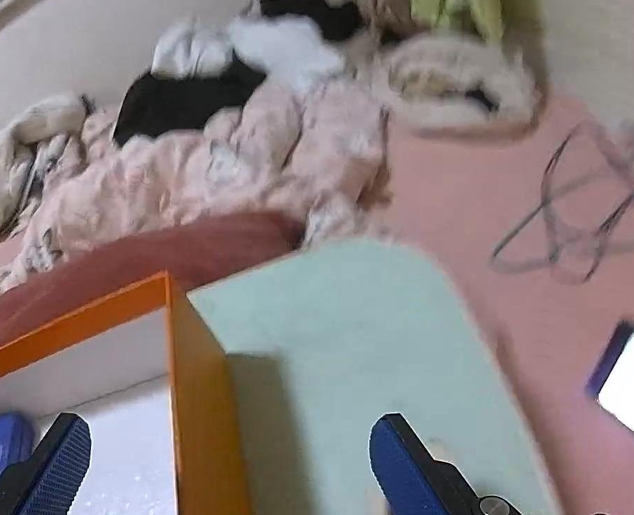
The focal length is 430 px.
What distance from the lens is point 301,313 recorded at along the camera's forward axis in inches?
9.26

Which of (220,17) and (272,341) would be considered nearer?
(272,341)

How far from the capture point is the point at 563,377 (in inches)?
12.86

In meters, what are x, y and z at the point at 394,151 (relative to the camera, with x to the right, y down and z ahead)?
(0.127, -0.169, 0.669)

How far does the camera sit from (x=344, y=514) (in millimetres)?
150

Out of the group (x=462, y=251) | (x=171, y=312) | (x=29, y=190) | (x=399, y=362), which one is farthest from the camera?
(x=29, y=190)

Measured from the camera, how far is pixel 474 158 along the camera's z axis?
60.1cm

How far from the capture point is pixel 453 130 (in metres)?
0.65

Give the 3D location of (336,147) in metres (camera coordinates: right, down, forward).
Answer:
(0.035, -0.172, 0.660)

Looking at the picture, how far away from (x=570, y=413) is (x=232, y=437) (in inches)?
11.29

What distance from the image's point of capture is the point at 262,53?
90.5 cm

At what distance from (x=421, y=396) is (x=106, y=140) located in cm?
111.1

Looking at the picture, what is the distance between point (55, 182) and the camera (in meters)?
0.93

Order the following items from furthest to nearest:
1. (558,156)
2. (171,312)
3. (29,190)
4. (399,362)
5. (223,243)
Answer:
(29,190), (558,156), (223,243), (399,362), (171,312)

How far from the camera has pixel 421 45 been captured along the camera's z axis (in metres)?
0.73

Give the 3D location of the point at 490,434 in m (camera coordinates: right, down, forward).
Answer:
(0.075, 0.069, 0.158)

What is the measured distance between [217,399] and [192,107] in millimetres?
871

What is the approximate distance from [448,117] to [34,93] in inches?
46.82

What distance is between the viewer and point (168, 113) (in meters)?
0.92

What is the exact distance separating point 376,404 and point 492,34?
72.4 cm

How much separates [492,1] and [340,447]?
2.551 ft

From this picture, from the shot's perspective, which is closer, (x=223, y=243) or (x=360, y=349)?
(x=360, y=349)

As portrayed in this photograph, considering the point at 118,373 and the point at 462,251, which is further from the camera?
the point at 462,251
